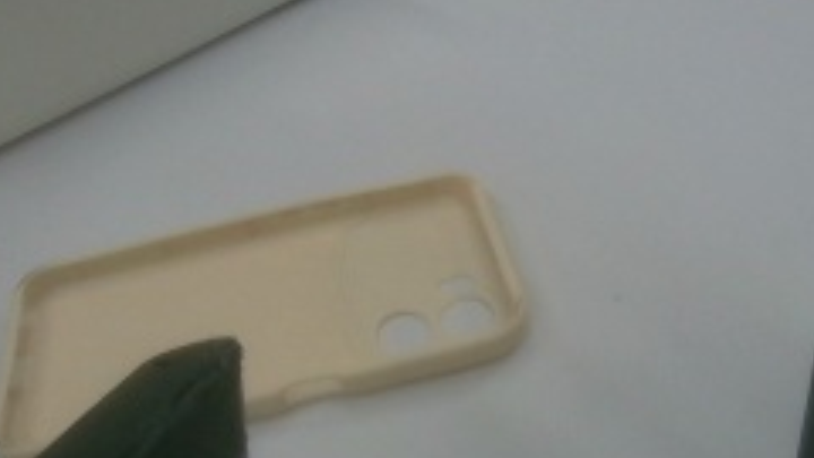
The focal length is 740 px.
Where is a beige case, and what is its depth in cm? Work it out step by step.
Pixel: (361, 286)
Edges: (6, 375), (511, 258)
Size in the image = √((511 - 6)² + (375 - 258)²) = 518 px
True size ≈ 17.3 cm
Depth = focal length · true size / size in the image = 740 · 17.3 / 518 = 24.7 cm
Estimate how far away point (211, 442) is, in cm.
8.7
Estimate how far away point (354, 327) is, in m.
0.241
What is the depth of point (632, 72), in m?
0.311
